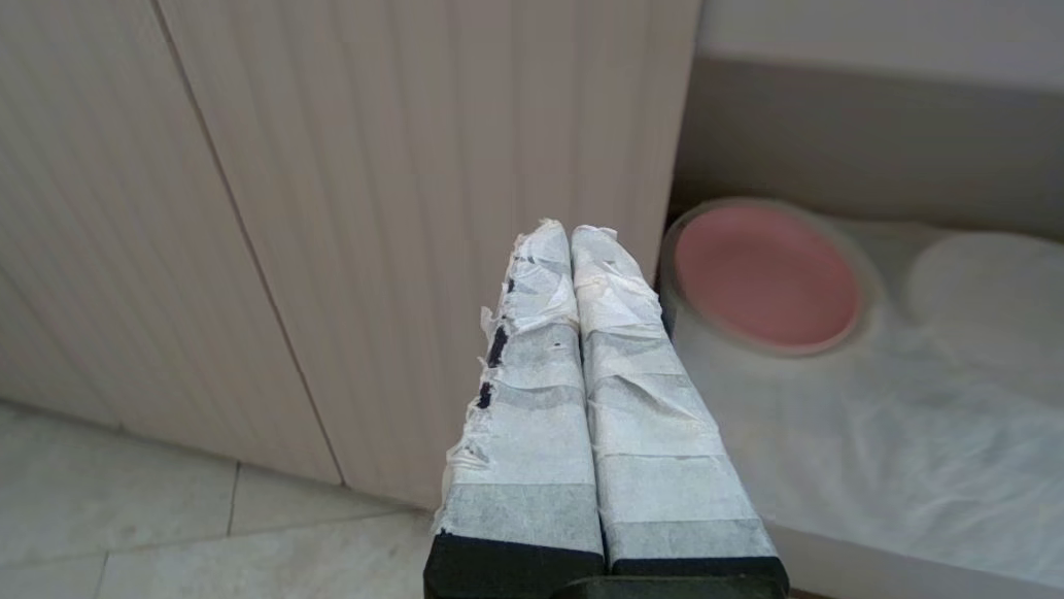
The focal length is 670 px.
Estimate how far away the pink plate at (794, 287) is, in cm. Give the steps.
Physical size ≈ 20.4 cm
Edges: (678, 237), (860, 316)
Apparent size = √((860 − 678)² + (316 − 237)²) = 198 px
Depth = focal length × physical size ÷ apparent size = 670 × 20.4 ÷ 198 = 69.0 cm
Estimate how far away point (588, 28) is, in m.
0.43
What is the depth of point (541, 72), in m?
0.46
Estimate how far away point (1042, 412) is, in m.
0.63
